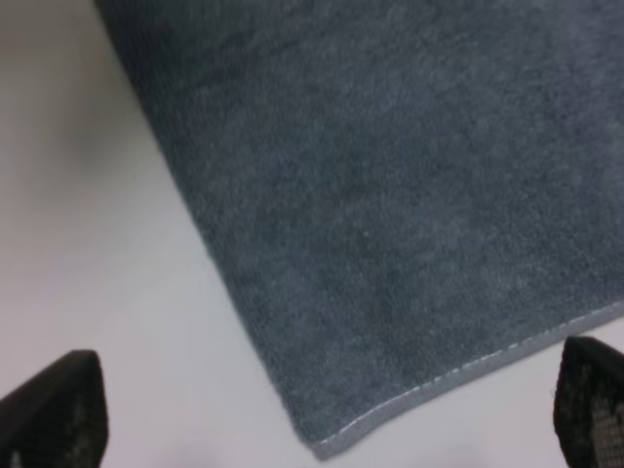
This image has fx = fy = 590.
Give me the range from the camera to pixel [310, 167]. Answer in cm.
=> 21.7
Report the depth value at pixel [411, 123]. Answer in cm.
=> 21.9
How much distance separates the camera from pixel [340, 276]? Answer in cm.
=> 21.9
What is the distance between the camera and pixel [288, 241]? Answer in cm.
=> 21.7
Work out how far pixel [260, 367] is from the camera's viewpoint. Answer in cm.
=> 22.4
how far away is pixel [411, 123] from pixel [340, 276]
Answer in cm.
=> 6.2
